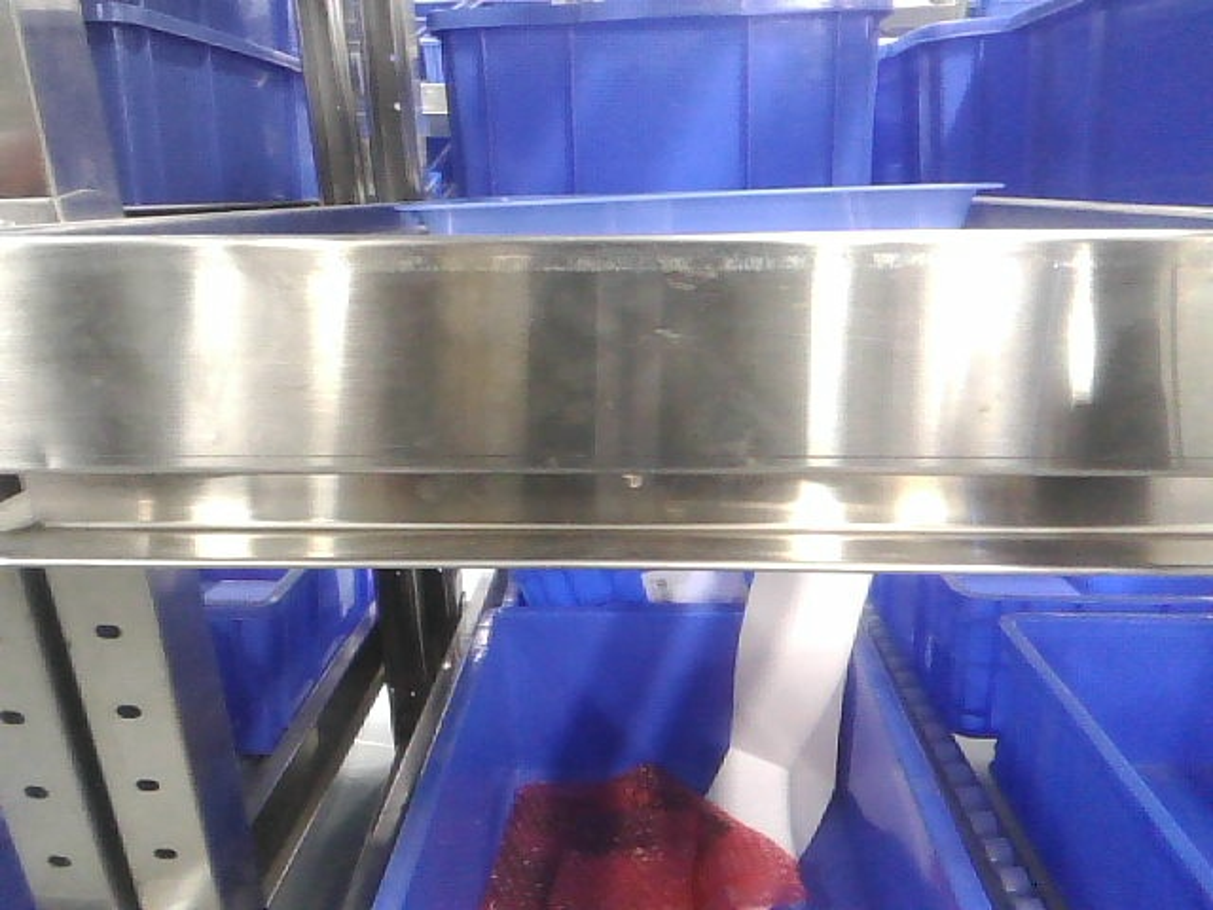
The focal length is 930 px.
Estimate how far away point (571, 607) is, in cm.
92.3
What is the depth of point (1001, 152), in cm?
84.4
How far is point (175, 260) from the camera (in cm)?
26.4
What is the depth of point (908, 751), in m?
0.669
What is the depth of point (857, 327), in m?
0.259
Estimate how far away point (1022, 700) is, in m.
0.847
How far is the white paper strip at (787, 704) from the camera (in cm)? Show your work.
Endpoints: (731, 695), (843, 714)
Real size ≈ 10.8 cm
Size in pixels = √((843 − 731)² + (714 − 695)²) = 114 px
Distance = focal length × real size / size in pixels = 930 × 10.8 / 114 = 88.1 cm
